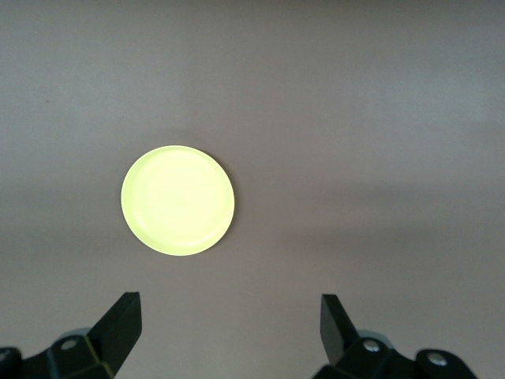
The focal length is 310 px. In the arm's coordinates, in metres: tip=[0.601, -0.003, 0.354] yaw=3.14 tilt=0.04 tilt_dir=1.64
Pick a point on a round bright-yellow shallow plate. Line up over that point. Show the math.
Round bright-yellow shallow plate: pixel (179, 200)
Spot straight below the gripper: (245, 192)
Error right in the picture ≈ -0.111 m
Error up in the picture ≈ -0.010 m
Picture right, in the arm's axes = (cos(yaw), sin(yaw)) = (cos(3.14), sin(3.14)) = (-1.000, 0.002)
Picture up, in the arm's axes = (-sin(yaw), cos(yaw)) = (-0.002, -1.000)
Move = error right · picture right + error up · picture up = -0.111 · (-1.000, 0.002) + (-0.010) · (-0.002, -1.000) = (0.111, 0.010) m
New position = tip + move = (0.601, -0.003) + (0.111, 0.010) = (0.712, 0.007) m
Length of the move = √(0.111² + 0.010²) = 0.111 m
Lined up before moving (within 0.02 m)? 0.111 ≥ 0.02, so no
